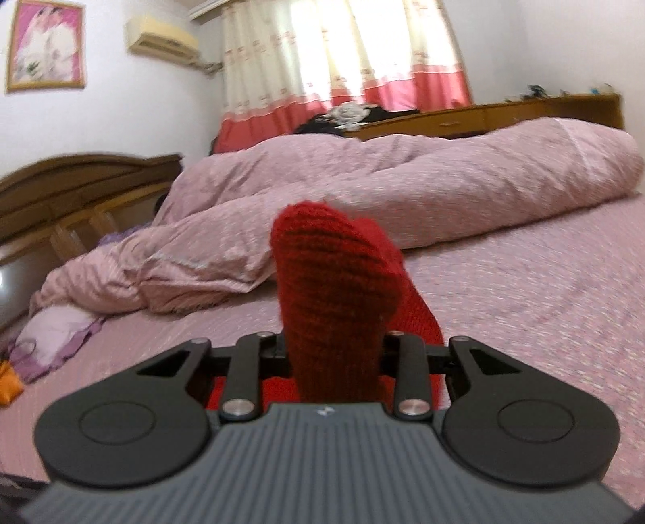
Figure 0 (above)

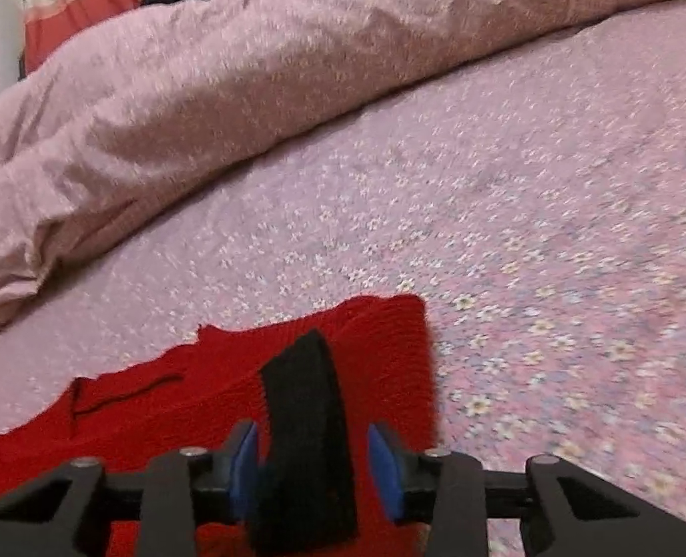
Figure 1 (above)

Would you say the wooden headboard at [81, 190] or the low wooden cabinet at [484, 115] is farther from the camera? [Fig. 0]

The farther one is the low wooden cabinet.

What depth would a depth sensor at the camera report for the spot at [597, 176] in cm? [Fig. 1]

I'd estimate 29.7 cm.

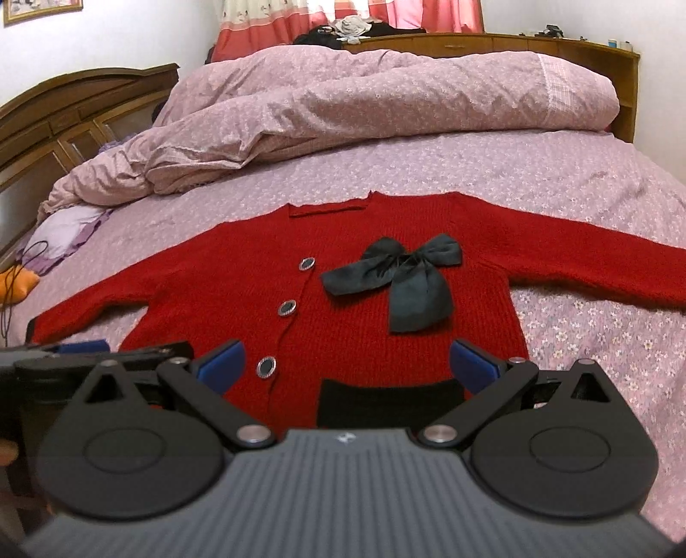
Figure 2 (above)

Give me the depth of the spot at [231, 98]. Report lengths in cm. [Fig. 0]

It's roughly 237.0 cm from the lens.

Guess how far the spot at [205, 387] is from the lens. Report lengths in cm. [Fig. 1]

Roughly 29.5 cm from the viewpoint.

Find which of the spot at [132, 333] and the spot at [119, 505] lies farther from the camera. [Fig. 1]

I think the spot at [132, 333].

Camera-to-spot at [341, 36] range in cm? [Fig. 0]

Its depth is about 220.7 cm.

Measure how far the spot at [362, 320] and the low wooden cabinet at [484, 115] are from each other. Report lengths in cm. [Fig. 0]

I'd say 241.5 cm.

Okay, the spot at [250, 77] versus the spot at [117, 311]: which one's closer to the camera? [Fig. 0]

Looks like the spot at [117, 311].

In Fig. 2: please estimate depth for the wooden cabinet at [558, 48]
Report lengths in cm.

About 144.3 cm from the camera.

